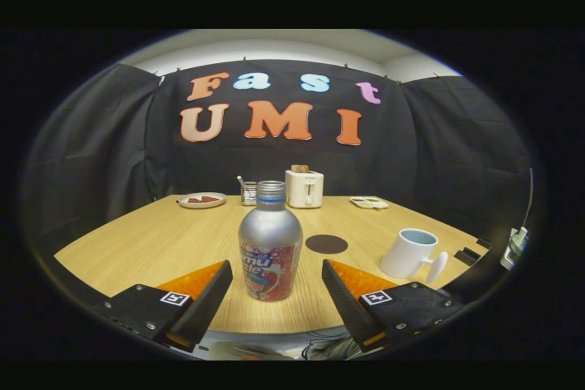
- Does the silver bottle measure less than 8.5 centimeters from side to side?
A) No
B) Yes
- B)
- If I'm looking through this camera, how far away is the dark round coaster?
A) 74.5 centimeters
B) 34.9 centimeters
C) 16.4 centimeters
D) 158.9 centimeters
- B)
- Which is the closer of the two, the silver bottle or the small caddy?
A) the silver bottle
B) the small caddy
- A)
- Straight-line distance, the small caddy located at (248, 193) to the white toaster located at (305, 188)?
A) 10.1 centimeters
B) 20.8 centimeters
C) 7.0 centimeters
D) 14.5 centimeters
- B)
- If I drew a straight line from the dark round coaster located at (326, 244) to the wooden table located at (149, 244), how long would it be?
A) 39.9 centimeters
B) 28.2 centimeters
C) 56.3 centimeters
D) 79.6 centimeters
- A)
